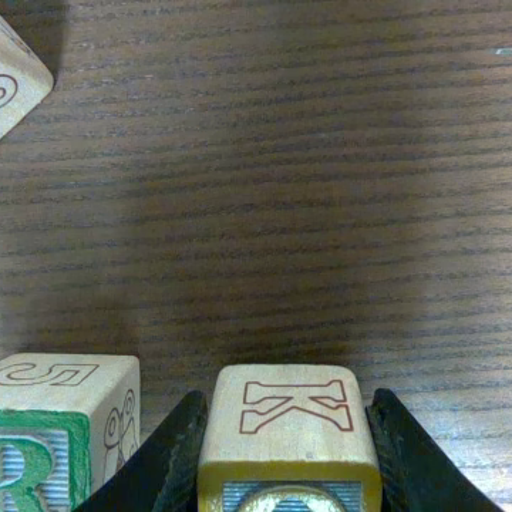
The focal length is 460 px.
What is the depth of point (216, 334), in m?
0.108
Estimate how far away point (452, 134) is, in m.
0.104
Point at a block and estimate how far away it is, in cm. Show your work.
Location: (286, 454)
Opposite edges: (204, 438), (370, 438)
Apparent size = 370 - 204 = 166 px
Actual size ≈ 2.9 cm
Distance from the camera = focal length · actual size / apparent size = 460 · 2.9 / 166 = 8.0 cm
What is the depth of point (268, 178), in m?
0.104
